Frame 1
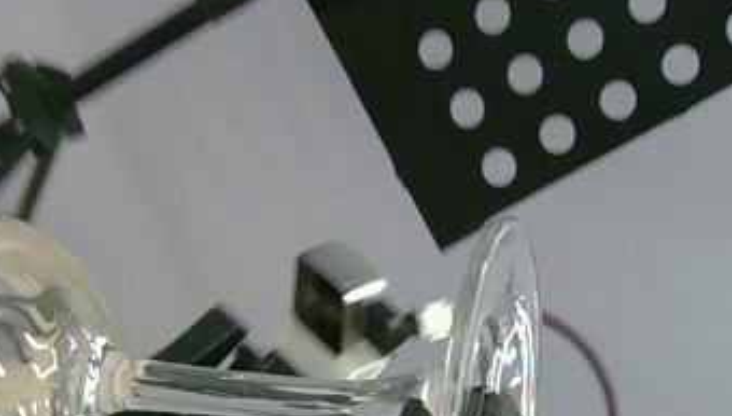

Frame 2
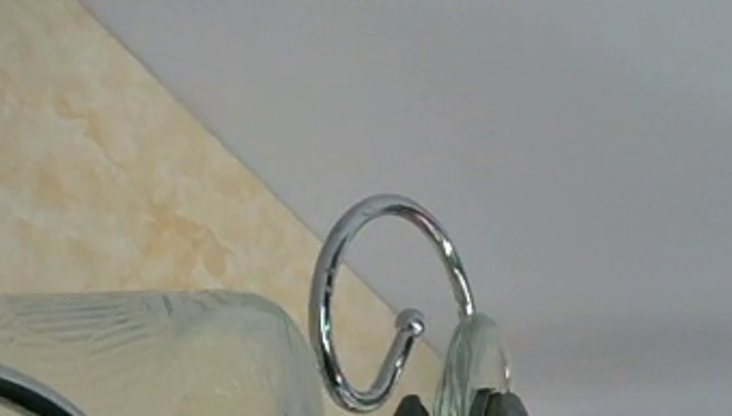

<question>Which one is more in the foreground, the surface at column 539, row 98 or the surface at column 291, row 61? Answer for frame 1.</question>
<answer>The surface at column 539, row 98</answer>
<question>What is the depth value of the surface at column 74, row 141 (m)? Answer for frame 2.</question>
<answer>0.567 m</answer>
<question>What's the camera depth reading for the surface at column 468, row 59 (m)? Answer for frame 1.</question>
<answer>0.604 m</answer>
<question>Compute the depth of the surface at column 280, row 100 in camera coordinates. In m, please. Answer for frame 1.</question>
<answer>0.901 m</answer>
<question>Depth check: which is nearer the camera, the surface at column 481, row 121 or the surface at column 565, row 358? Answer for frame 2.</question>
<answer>The surface at column 481, row 121</answer>
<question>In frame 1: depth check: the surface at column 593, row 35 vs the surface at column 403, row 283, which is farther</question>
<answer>The surface at column 403, row 283</answer>
